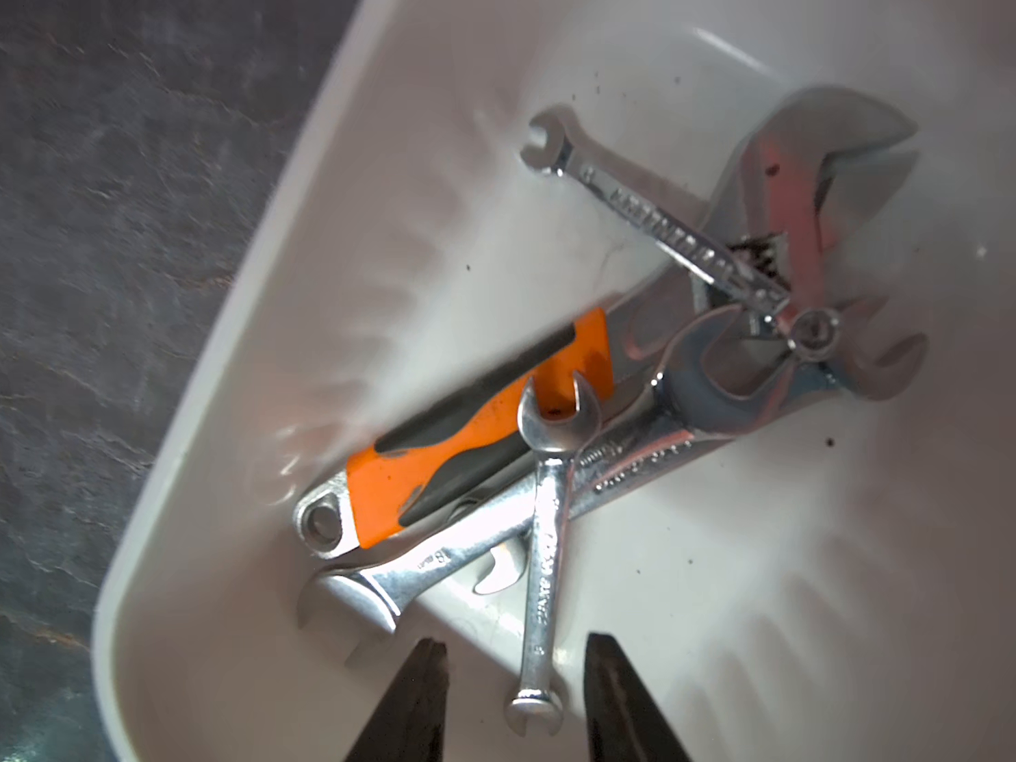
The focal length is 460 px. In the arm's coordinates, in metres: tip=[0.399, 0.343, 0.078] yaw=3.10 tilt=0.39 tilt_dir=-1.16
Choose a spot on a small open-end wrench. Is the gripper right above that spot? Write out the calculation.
Small open-end wrench: at (546, 541)
Where the gripper would land: (540, 555)
Error right in the picture ≈ 0.002 m
Error up in the picture ≈ 0.005 m
Picture right, in the arm's axes = (cos(yaw), sin(yaw)) = (cos(3.10), sin(3.10)) = (-0.999, 0.042)
Picture up, in the arm's axes = (-sin(yaw), cos(yaw)) = (-0.042, -0.999)
Move = error right × picture right + error up × picture up = 0.002 × (-0.999, 0.042) + 0.005 × (-0.042, -0.999) = (-0.002, -0.005) m
New position = tip + move = (0.399, 0.343) + (-0.002, -0.005) = (0.397, 0.338) m
Length of the move = √((-0.002)² + (-0.005)²) = 0.005 m
Lined up (within 0.02 m)? 0.005 < 0.02, so yes
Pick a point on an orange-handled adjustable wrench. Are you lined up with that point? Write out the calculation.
Orange-handled adjustable wrench: at (450, 456)
Where the gripper would land: (540, 555)
Error right in the picture ≈ -0.027 m
Error up in the picture ≈ 0.031 m
Picture right, in the arm's axes = (cos(yaw), sin(yaw)) = (cos(3.10), sin(3.10)) = (-0.999, 0.042)
Picture up, in the arm's axes = (-sin(yaw), cos(yaw)) = (-0.042, -0.999)
Move = error right × picture right + error up × picture up = -0.027 × (-0.999, 0.042) + 0.031 × (-0.042, -0.999) = (0.026, -0.032) m
New position = tip + move = (0.399, 0.343) + (0.026, -0.032) = (0.425, 0.311) m
Length of the move = √(0.026² + (-0.032)²) = 0.041 m
Lined up (within 0.02 m)? 0.041 ≥ 0.02, so no
